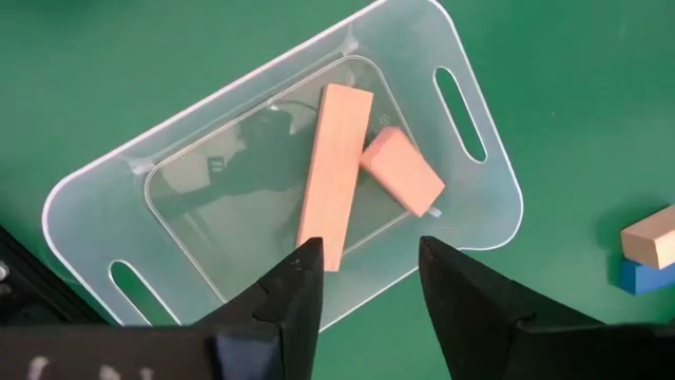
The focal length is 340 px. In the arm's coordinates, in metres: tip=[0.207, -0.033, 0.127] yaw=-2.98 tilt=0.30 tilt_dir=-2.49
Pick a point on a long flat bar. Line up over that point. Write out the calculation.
Long flat bar: at (336, 173)
Spot straight below the gripper: (311, 188)
Offset right in the picture ≈ 0.016 m
Offset up in the picture ≈ 0.009 m
Picture right, in the arm's axes = (cos(yaw), sin(yaw)) = (cos(-2.98), sin(-2.98)) = (-0.987, -0.161)
Picture up, in the arm's axes = (-sin(yaw), cos(yaw)) = (0.161, -0.987)
Move = offset right × picture right + offset up × picture up = 0.016 × (-0.987, -0.161) + 0.009 × (0.161, -0.987) = (-0.014, -0.011) m
Target = tip + move = (0.207, -0.033) + (-0.014, -0.011) = (0.193, -0.044) m
Distance to move = √((-0.014)² + (-0.011)²) = 0.018 m
Lined up already (within 0.02 m)? 0.018 < 0.02, so yes
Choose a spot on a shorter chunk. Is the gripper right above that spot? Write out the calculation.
Shorter chunk: at (402, 168)
Spot straight below the gripper: (311, 188)
Offset right in the picture ≈ 0.059 m
Offset up in the picture ≈ 0.011 m
Picture right, in the arm's axes = (cos(yaw), sin(yaw)) = (cos(-2.98), sin(-2.98)) = (-0.987, -0.161)
Picture up, in the arm's axes = (-sin(yaw), cos(yaw)) = (0.161, -0.987)
Move = offset right × picture right + offset up × picture up = 0.059 × (-0.987, -0.161) + 0.011 × (0.161, -0.987) = (-0.056, -0.020) m
Target = tip + move = (0.207, -0.033) + (-0.056, -0.020) = (0.151, -0.053) m
Distance to move = √((-0.056)² + (-0.020)²) = 0.059 m
Lined up (within 0.02 m)? 0.059 ≥ 0.02, so no
